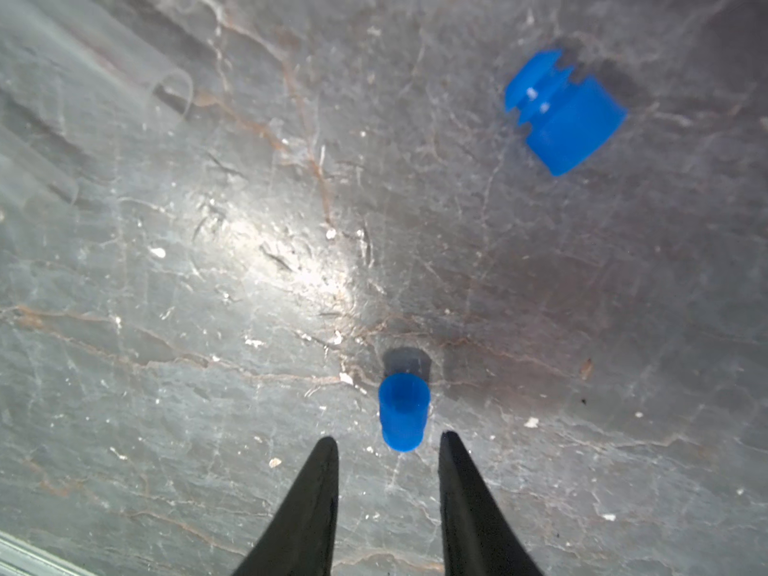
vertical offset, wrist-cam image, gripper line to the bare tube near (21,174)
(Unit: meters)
0.070 metres up
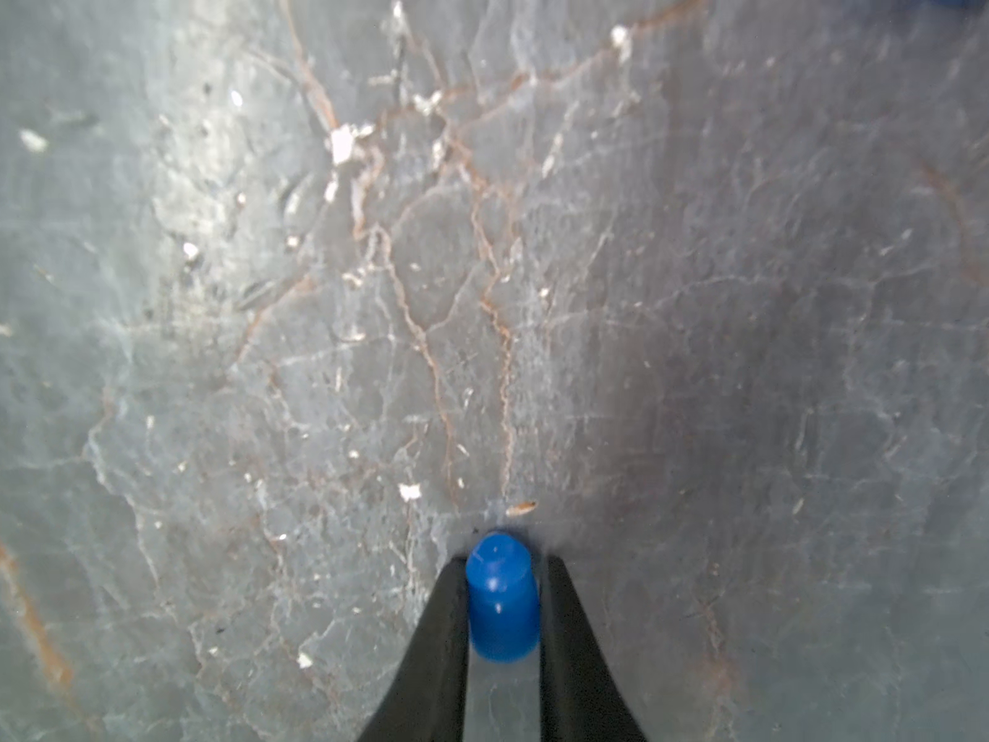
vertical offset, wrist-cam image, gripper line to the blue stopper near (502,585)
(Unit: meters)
0.011 metres up
